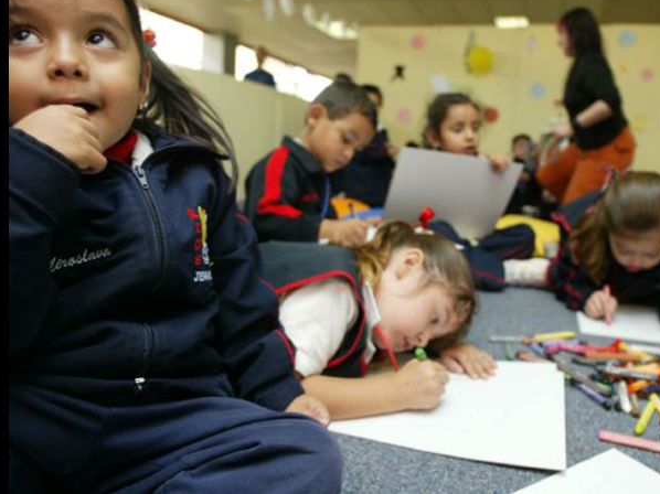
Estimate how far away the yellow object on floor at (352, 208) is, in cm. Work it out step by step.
Endpoints: (335, 214), (369, 206)
True size ~ 9.6 cm
Size in pixels = sqrt((369 - 335)**2 + (214 - 206)**2) = 35 px
Focal length ~ 550 px
Distance = focal length * true size / size in pixels = 550 * 9.6 / 35 = 150.9 cm
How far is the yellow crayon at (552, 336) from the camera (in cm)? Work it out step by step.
Endpoints: (522, 340), (576, 333)
True size ~ 9.0 cm
Size in pixels = sqrt((576 - 522)**2 + (340 - 333)**2) = 54 px
Distance = focal length * true size / size in pixels = 550 * 9.0 / 54 = 91.7 cm
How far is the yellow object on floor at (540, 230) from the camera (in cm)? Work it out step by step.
Endpoints: (496, 226), (559, 242)
True size ~ 18.7 cm
Size in pixels = sqrt((559 - 496)**2 + (242 - 226)**2) = 65 px
Distance = focal length * true size / size in pixels = 550 * 18.7 / 65 = 158.2 cm
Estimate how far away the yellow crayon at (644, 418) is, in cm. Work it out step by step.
Endpoints: (652, 401), (635, 435)
True size ~ 4.3 cm
Size in pixels = sqrt((652 - 635)**2 + (435 - 401)**2) = 38 px
Distance = focal length * true size / size in pixels = 550 * 4.3 / 38 = 62.2 cm
